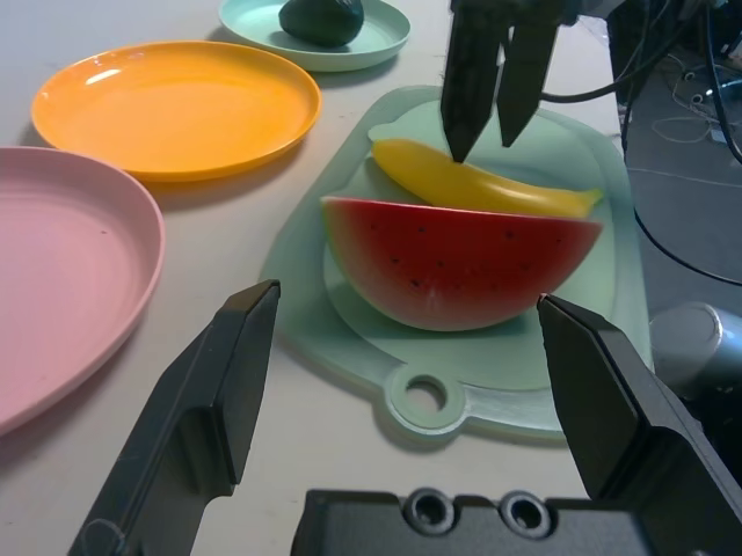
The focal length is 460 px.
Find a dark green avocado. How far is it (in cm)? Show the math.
Location: (328, 23)
Edge pixels: (281, 23), (362, 23)
Apparent span = 362 - 281 = 81 px
Real span ≈ 8.1 cm
Depth = focal length × real span / apparent span = 460 × 8.1 / 81 = 46.0 cm
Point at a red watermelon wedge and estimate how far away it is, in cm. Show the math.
Location: (438, 269)
Edge pixels: (335, 259), (564, 280)
Apparent span = √((564 - 335)² + (280 - 259)²) = 230 px
Real span ≈ 10.5 cm
Depth = focal length × real span / apparent span = 460 × 10.5 / 230 = 21.0 cm
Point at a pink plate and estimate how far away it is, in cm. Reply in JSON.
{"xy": [81, 225], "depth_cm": 25.0}
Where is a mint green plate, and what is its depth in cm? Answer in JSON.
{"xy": [251, 20], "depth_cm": 47.4}
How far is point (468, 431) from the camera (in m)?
0.190
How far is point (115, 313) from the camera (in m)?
0.213
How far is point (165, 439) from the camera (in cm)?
7.2
